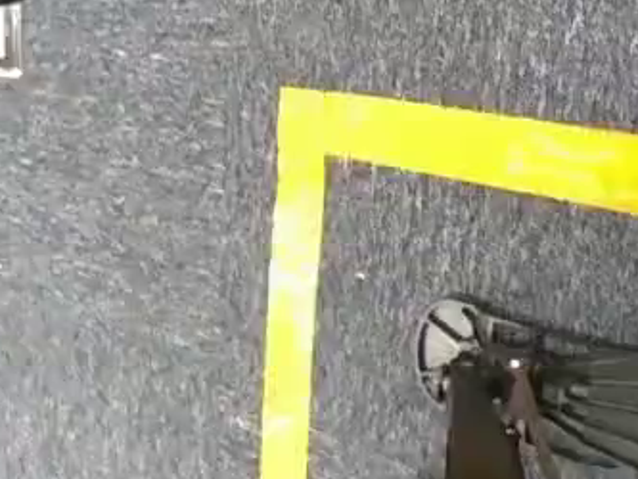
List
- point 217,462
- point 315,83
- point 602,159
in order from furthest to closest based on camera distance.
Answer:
point 217,462, point 315,83, point 602,159

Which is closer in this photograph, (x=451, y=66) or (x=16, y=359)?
(x=451, y=66)

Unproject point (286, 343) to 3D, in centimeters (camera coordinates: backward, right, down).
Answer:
(-84.6, -3.1, 10.4)

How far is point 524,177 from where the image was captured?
25.47 inches

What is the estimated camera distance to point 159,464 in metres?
1.02

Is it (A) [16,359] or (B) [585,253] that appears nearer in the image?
(B) [585,253]

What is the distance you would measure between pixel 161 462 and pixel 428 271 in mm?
468

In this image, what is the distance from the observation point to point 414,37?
68.5 cm

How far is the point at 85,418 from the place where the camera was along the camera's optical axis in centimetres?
109.9

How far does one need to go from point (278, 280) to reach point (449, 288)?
19.6 centimetres

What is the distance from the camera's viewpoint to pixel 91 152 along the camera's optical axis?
987 mm

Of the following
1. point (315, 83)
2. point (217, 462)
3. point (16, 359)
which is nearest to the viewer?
point (315, 83)

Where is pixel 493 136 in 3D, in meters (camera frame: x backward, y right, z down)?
(-0.656, 0.140, -0.082)

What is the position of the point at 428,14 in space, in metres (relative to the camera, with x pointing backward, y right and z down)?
(-0.674, 0.091, -0.186)

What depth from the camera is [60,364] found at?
1110 millimetres

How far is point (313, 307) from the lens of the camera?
816 millimetres

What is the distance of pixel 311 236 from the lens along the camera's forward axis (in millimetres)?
797

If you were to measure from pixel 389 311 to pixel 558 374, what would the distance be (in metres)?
0.17

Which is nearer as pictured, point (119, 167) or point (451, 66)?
point (451, 66)

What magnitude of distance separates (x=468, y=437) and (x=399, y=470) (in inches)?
11.44

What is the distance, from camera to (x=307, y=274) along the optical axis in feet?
2.66

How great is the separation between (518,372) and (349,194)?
23.1cm

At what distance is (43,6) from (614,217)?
72.2 cm
